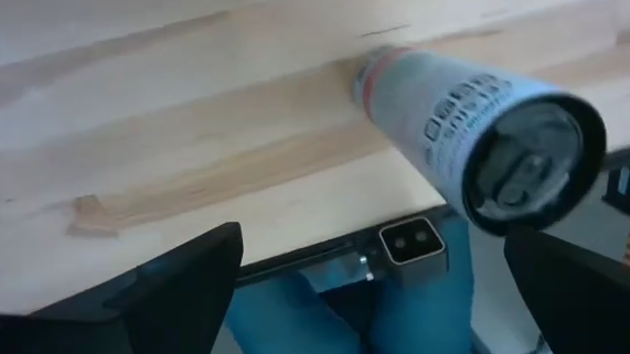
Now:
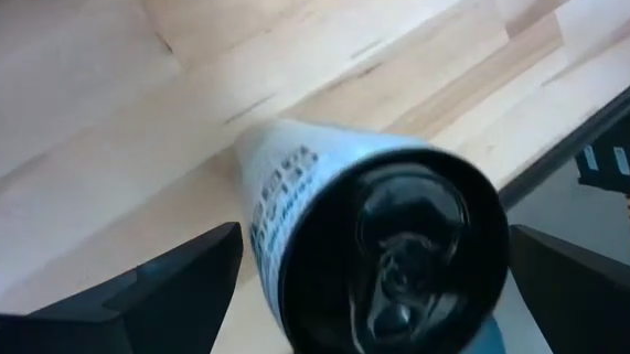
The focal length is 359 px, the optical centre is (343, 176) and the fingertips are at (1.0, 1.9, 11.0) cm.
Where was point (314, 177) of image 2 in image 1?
[512, 94]
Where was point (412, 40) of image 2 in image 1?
[535, 19]
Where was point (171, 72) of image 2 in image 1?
out of view
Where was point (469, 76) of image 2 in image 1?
[569, 66]
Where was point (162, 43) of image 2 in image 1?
out of view
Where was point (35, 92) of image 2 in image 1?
out of view
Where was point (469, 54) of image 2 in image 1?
[576, 47]
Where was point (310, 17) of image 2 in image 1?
out of view
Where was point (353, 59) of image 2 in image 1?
[482, 18]
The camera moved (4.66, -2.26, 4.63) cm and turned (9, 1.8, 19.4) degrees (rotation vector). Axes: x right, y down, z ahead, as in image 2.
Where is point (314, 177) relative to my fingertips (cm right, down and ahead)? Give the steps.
In image 1: (512, 94)
Lens distortion: small
With the camera's turn undone = (512, 94) rotated by (-9, -1.8, -19.4) degrees = (467, 105)
Parallax in x = 467 − 314 = 153 px
Pixels from centre = 467 − 343 = 124 px
Depth = (focal length × move right − pixels from centre × move ahead) / parallax = (359 × 4.66 − 124 × 4.63) / 153 = (1672.94 − 574.12) / 153 = 1098.82 / 153 = 7.2 cm
Right of the camera = (x − centre x) × depth / focal length = (314 − 343) × 7.2 / 359 = -0.6 cm
Down from the camera = (y − centre y) × depth / focal length = (177 − 176) × 7.2 / 359 = 0.0 cm
From the fingertips = (right, down, depth) − fingertips = (-0.6, 0.0, 7.2) − (1.0, 1.9, 11.0) = (-1.6, -1.9, -3.8) cm
Between the fingers? no
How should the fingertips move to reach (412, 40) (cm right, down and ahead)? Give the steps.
In image 1: (535, 19)
Lens distortion: small
With the camera's turn undone = (535, 19) rotated by (-9, -1.8, -19.4) degrees = (460, 35)
Parallax in x = 460 − 412 = 48 px
Pixels from centre = 460 − 343 = 117 px
Depth = (focal length × move right − pixels from centre × move ahead) / parallax = (359 × 4.66 − 117 × 4.63) / 48 = (1672.94 − 541.71) / 48 = 1131.23 / 48 = 23.6 cm
Right of the camera = (x − centre x) × depth / focal length = (412 − 343) × 23.6 / 359 = 4.5 cm
Down from the camera = (y − centre y) × depth / focal length = (40 − 176) × 23.6 / 359 = -8.9 cm
From the fingertips = (right, down, depth) − fingertips = (4.5, -8.9, 23.6) − (1.0, 1.9, 11.0) = (3.5, -10.8, 12.6) cm
Between the fingers? no
